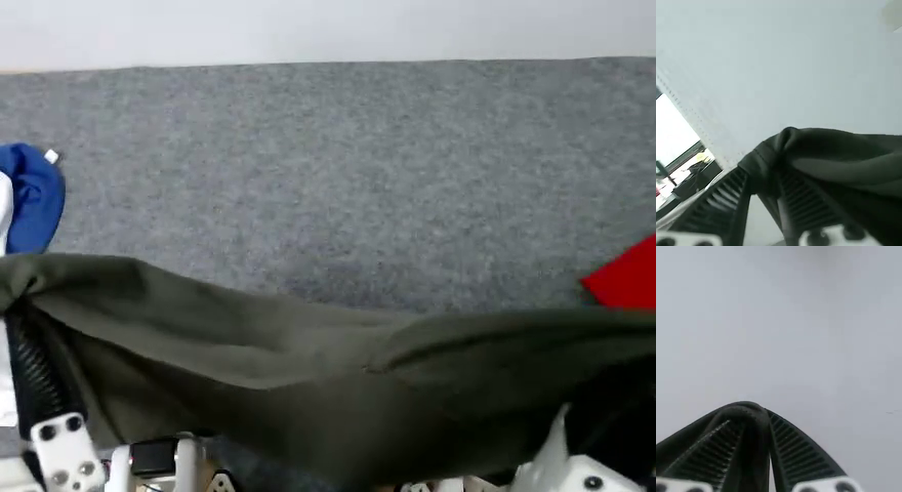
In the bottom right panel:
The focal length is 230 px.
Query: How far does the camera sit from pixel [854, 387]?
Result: 51 cm
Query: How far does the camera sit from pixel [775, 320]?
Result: 50 cm
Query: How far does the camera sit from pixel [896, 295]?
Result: 50 cm
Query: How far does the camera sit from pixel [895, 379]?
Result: 49 cm
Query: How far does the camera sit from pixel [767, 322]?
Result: 49 cm
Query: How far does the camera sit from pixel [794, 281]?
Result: 51 cm
